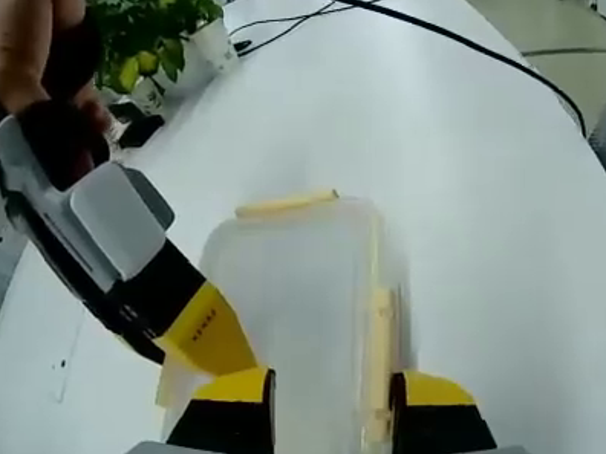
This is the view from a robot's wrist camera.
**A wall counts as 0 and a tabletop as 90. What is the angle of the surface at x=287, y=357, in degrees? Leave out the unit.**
90

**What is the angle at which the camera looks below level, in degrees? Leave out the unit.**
46

